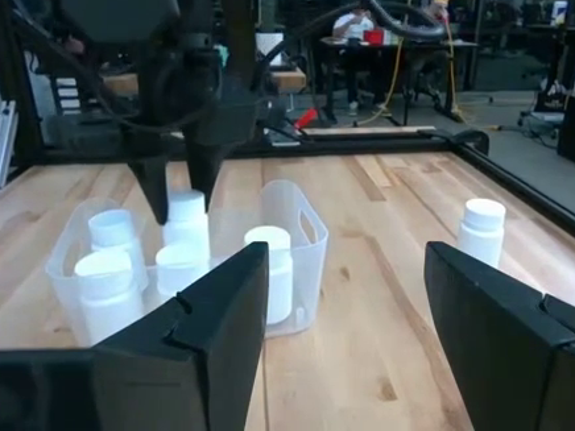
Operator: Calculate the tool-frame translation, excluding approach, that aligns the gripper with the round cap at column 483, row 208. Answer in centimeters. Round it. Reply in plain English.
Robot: The in-plane displacement from the gripper axis to the round cap at column 483, row 208 amounts to 15 cm right and 10 cm down.
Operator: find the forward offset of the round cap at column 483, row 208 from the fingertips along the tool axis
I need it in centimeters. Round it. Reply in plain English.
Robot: The axial distance from the jaws to the round cap at column 483, row 208 is 27 cm.
